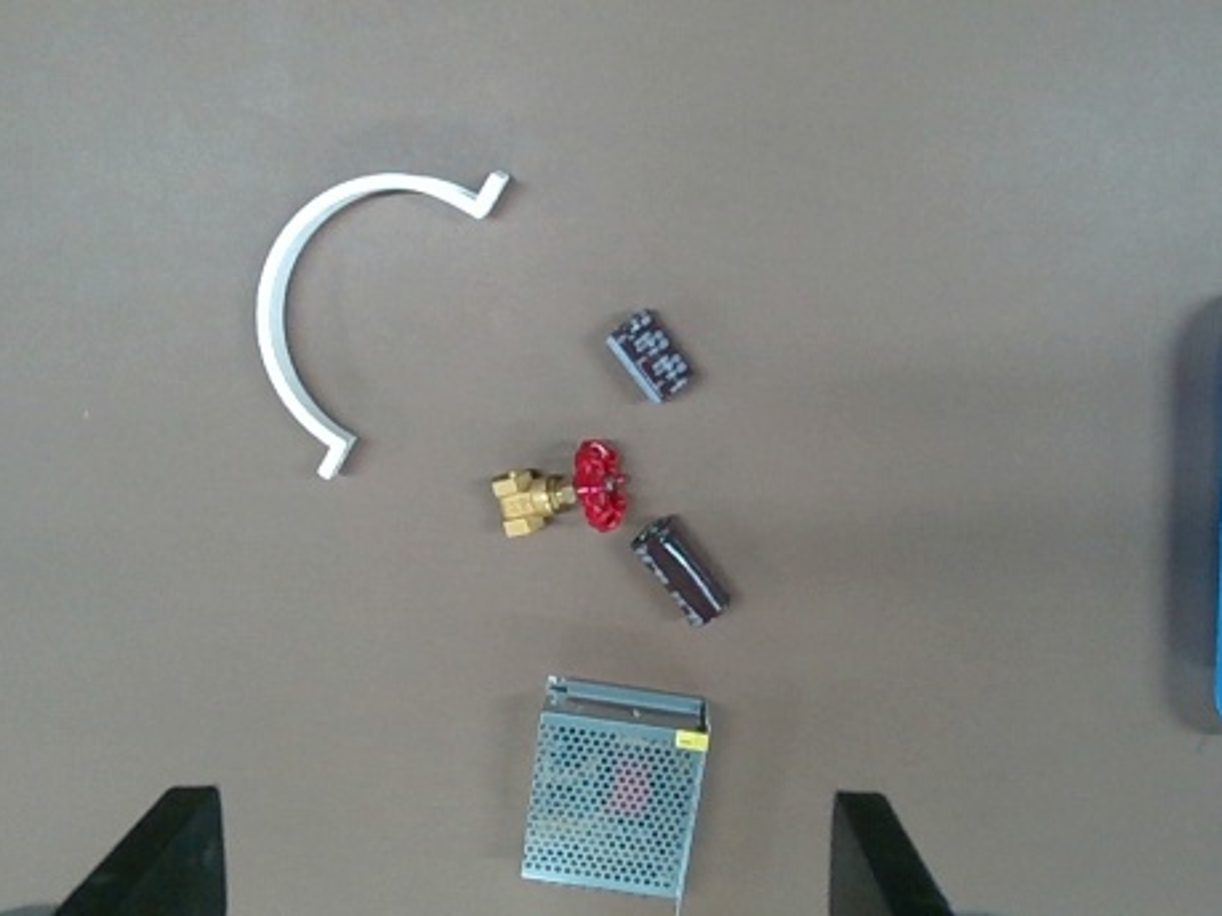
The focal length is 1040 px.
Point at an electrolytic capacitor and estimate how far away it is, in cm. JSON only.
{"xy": [680, 571], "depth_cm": 59.3}
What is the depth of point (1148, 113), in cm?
55.9
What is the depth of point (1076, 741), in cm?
63.0
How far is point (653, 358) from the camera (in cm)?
56.9
